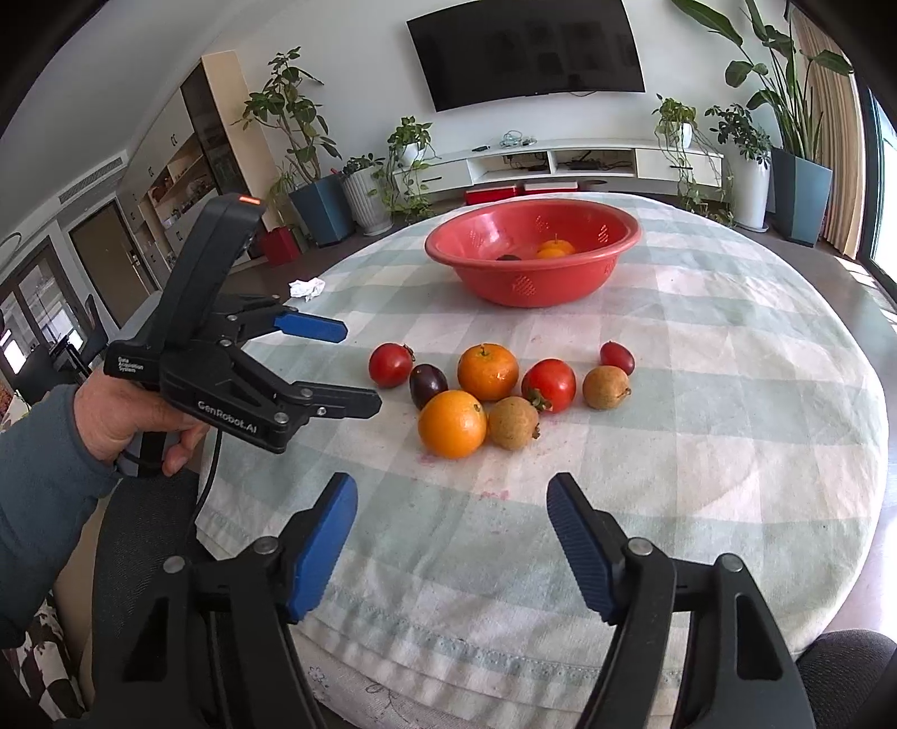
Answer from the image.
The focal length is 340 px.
1. With only the camera's flash as light, would the white tissue receive less flash light than the red tomato at (549,383)?
yes
2. To set a block down between the red tomato at (549,383) and the white tissue in the image, which side of the white tissue should it go on, left or right?
right
3. Suppose someone insists the white tissue is not closer to the camera than the red tomato at (549,383). Are they right or wrong?
right
4. Which direction would be a mistaken instruction for sliding from the red tomato at (549,383) over to the white tissue in this image, right or left?
right
